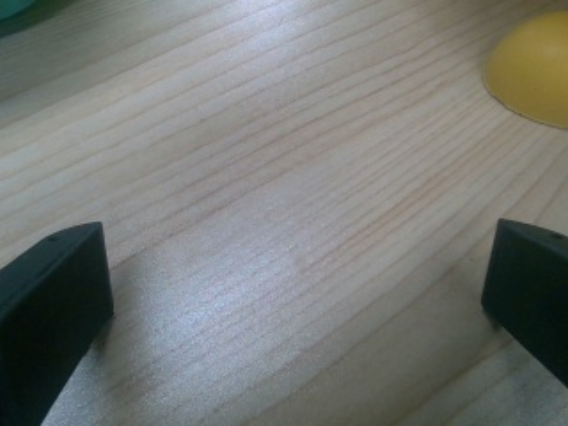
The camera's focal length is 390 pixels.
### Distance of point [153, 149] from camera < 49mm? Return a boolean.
false

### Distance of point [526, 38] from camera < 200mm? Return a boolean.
true

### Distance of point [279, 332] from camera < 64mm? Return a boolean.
false

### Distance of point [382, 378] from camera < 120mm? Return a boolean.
true

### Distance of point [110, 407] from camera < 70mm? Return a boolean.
false

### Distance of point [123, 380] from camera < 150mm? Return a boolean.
true

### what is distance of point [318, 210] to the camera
approx. 110mm

